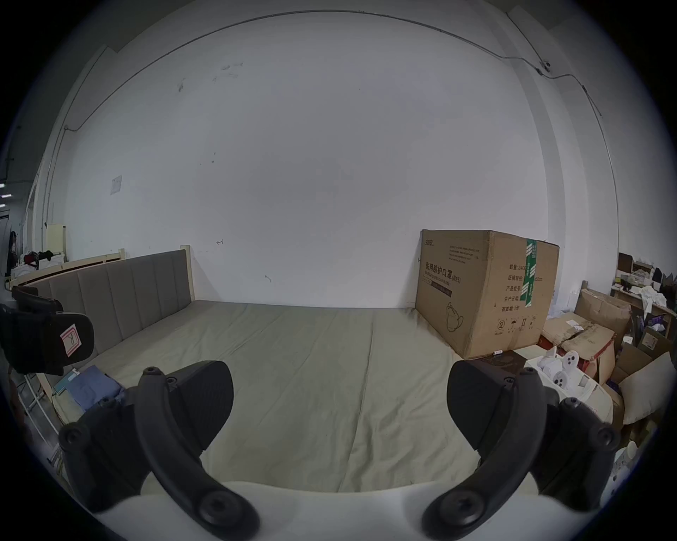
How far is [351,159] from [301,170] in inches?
11.59

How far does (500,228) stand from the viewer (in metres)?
1.108

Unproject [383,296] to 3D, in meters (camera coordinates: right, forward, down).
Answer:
(0.274, 1.191, 0.157)

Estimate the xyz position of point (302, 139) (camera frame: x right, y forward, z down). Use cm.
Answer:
(-20.8, 100.0, -77.1)

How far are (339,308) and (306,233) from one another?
469 millimetres

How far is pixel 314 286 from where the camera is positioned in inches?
46.02

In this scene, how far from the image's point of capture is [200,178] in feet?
3.342

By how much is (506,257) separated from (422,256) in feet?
1.883

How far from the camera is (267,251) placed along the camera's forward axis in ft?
3.686

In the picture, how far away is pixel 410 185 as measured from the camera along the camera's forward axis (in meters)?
1.061

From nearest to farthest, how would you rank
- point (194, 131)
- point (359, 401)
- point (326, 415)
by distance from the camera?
1. point (326, 415)
2. point (359, 401)
3. point (194, 131)

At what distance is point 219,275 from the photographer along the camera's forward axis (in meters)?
1.142

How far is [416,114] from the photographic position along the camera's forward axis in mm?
962

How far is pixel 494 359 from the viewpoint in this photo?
576mm

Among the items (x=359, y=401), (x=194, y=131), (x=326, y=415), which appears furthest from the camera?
(x=194, y=131)

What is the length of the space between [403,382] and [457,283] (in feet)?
1.545

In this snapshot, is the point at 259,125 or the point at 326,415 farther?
the point at 259,125

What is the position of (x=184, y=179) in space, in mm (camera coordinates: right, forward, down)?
(-1050, 1011, -623)

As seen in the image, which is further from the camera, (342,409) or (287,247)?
(287,247)

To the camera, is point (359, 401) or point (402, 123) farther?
point (402, 123)

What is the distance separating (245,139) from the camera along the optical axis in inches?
38.83

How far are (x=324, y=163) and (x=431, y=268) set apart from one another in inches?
32.71

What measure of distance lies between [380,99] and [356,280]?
3.826 ft
